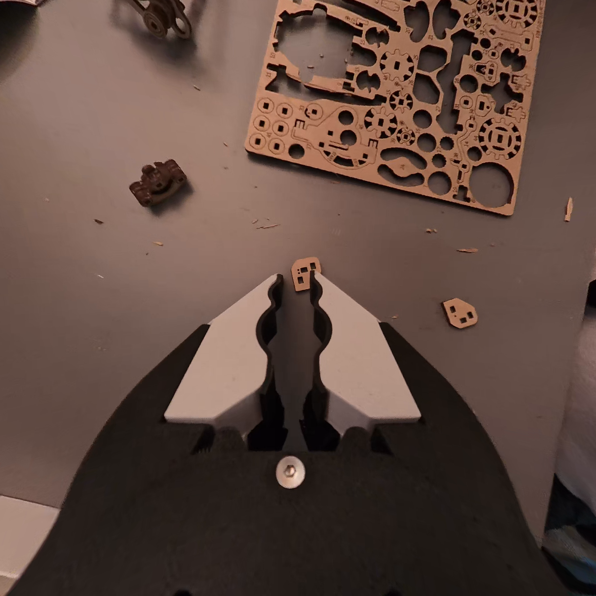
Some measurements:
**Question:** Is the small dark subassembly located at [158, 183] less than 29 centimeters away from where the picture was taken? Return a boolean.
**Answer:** True

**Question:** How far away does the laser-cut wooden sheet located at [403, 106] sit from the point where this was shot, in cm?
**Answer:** 16.6 centimeters

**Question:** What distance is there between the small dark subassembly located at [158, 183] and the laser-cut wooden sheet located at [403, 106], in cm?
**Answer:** 16.4 centimeters

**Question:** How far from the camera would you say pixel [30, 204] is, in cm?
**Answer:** 15.1 centimeters

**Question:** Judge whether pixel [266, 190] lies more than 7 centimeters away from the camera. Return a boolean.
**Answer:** True

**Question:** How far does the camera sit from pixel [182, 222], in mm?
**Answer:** 156 millimeters

